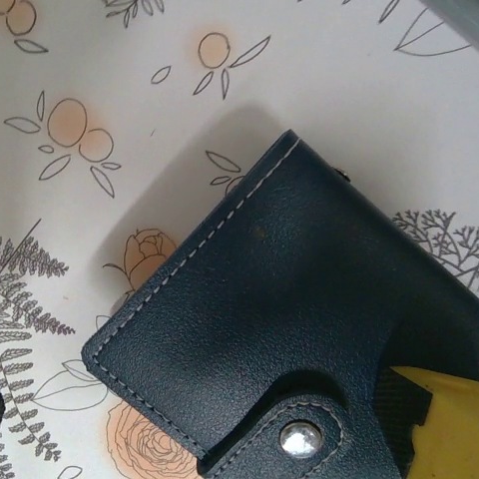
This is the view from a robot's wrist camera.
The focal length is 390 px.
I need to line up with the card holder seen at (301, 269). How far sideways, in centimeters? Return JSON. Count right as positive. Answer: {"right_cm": 2.5}
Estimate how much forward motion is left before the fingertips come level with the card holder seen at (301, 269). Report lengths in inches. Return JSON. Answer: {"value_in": 0.3}
